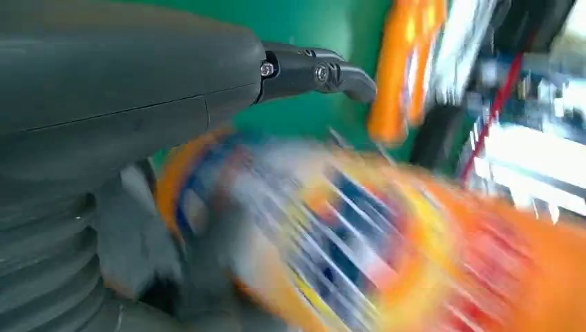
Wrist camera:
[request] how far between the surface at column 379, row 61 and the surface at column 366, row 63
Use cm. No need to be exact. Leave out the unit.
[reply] 4
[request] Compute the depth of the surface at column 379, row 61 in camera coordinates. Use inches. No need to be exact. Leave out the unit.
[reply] 22
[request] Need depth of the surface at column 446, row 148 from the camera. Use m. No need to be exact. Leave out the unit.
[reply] 1.00
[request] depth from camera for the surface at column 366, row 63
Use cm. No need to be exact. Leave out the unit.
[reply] 54
